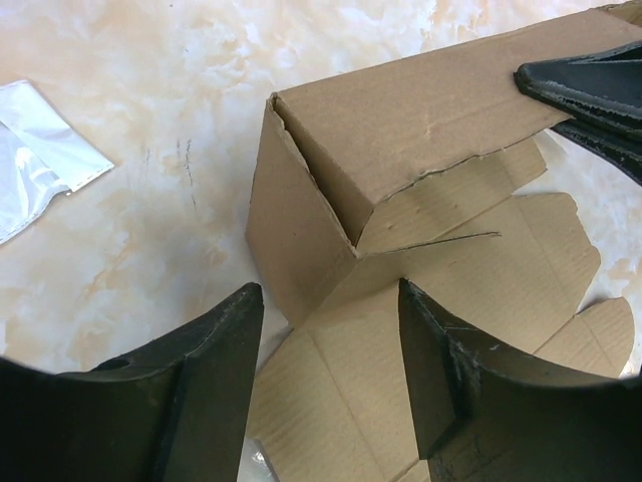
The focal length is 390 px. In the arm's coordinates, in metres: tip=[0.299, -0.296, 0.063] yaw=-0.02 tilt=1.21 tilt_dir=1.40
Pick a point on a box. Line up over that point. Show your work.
Box: at (391, 165)
Spot straight below the gripper: (328, 292)
Error right in the image ≈ -0.003 m
Error up in the image ≈ 0.023 m
Image right, in the arm's axes = (cos(yaw), sin(yaw)) = (cos(-0.02), sin(-0.02)) = (1.000, -0.020)
Image up, in the arm's axes = (-sin(yaw), cos(yaw)) = (0.020, 1.000)
Move = error right * image right + error up * image up = -0.003 * (1.000, -0.020) + 0.023 * (0.020, 1.000) = (-0.003, 0.023) m
Goal = tip + move = (0.299, -0.296) + (-0.003, 0.023) = (0.296, -0.273) m
Length of the move = sqrt((-0.003)^2 + 0.023^2) = 0.023 m
Lined up already (within 0.02 m)? 0.023 >= 0.02, so no
